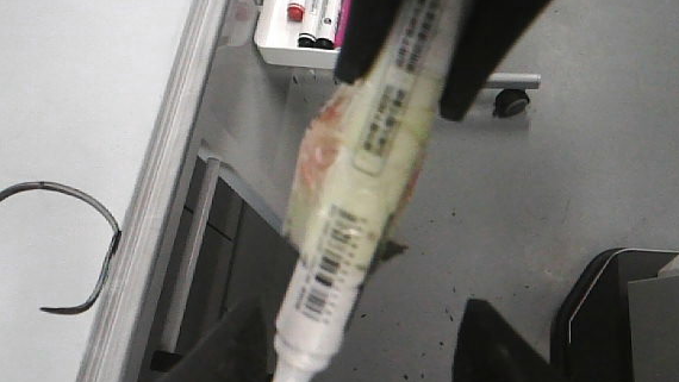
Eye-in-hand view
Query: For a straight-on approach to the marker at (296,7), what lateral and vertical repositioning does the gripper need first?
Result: Left 5.0 centimetres, up 2.9 centimetres.
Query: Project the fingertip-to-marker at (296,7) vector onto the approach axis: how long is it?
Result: 42.3 centimetres.
